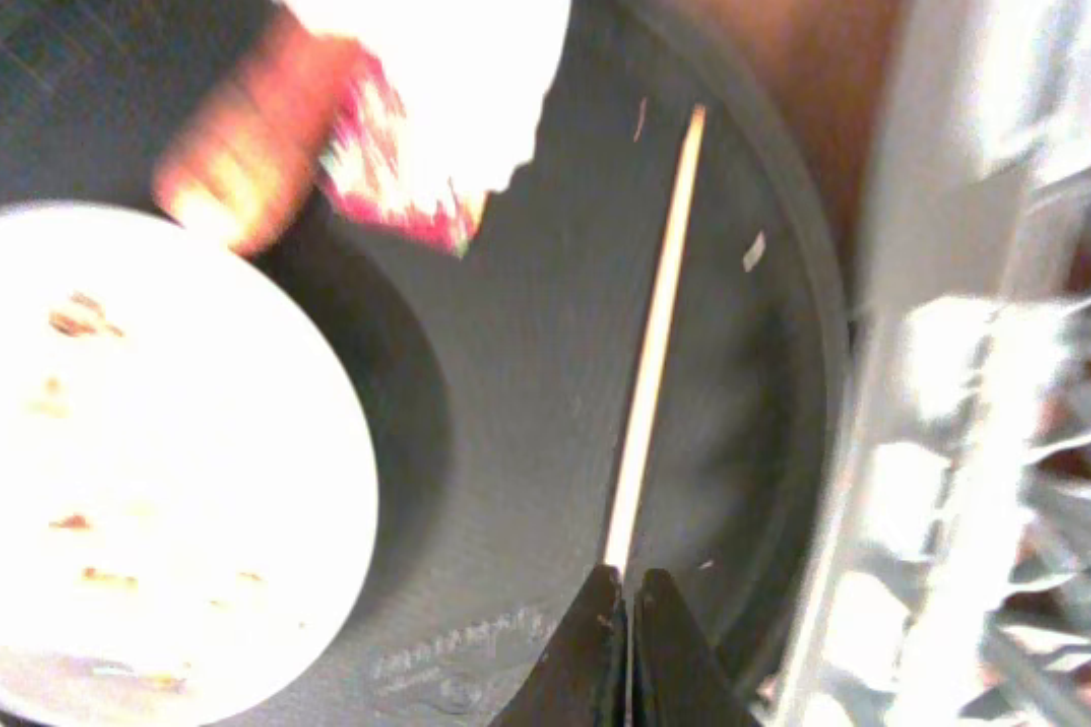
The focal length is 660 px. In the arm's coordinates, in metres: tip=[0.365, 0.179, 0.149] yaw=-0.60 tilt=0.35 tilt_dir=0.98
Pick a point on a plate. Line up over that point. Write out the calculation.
Plate: pixel (175, 470)
Where the gripper would land: (622, 421)
Gap right in the image ~ -0.162 m
Gap up in the image ~ -0.018 m
Image right, in the arm's axes = (cos(yaw), sin(yaw)) = (cos(-0.60), sin(-0.60)) = (0.825, -0.565)
Image up, in the arm's axes = (-sin(yaw), cos(yaw)) = (0.565, 0.825)
Move = gap right * image right + gap up * image up = -0.162 * (0.825, -0.565) + (-0.018) * (0.565, 0.825) = (-0.144, 0.077) m
New position = tip + move = (0.365, 0.179) + (-0.144, 0.077) = (0.221, 0.256) m
Distance to move = sqrt((-0.144)**2 + 0.077**2) = 0.163 m
Lined up to begin with (within 0.02 m)? 0.163 >= 0.02, so no
